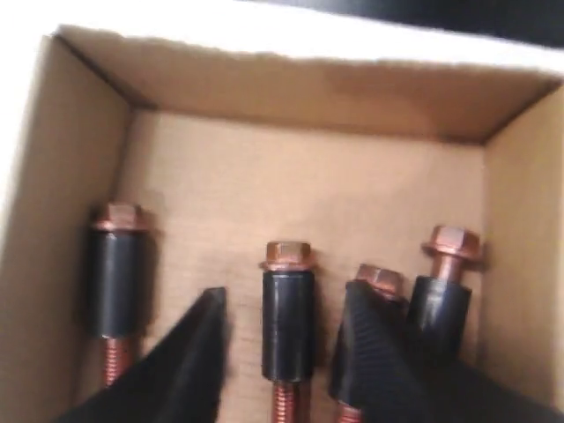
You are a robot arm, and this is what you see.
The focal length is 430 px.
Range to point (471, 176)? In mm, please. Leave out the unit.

144

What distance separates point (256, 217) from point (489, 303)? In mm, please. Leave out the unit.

77

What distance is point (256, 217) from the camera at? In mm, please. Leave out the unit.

145

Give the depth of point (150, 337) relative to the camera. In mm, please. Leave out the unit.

140

